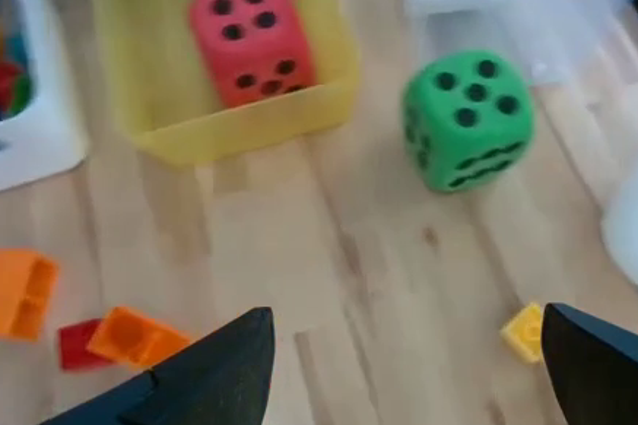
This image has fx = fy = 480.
the green die at [466, 100] grip opening ... 9.9cm.
Distance (the red block at [76, 361], the red die at [246, 21]) ... 27.3cm.
distance from camera to the green die at [466, 100] ... 33.5cm.
distance from camera to the red die at [246, 21] ... 34.9cm.
the green die at [466, 100] / the yellow block at [520, 332] distance ... 17.0cm.
